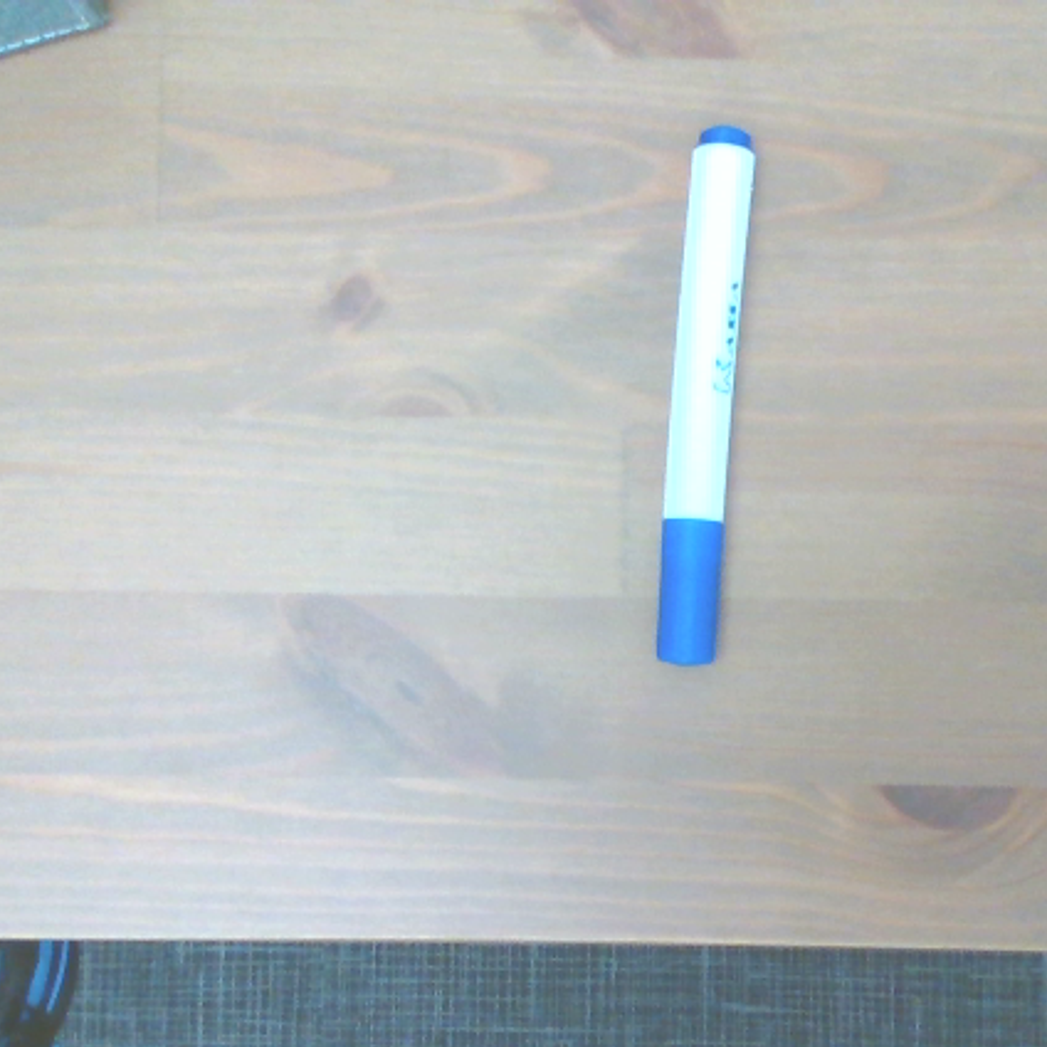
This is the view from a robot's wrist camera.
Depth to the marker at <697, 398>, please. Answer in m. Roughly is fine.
0.36
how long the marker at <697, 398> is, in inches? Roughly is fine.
5
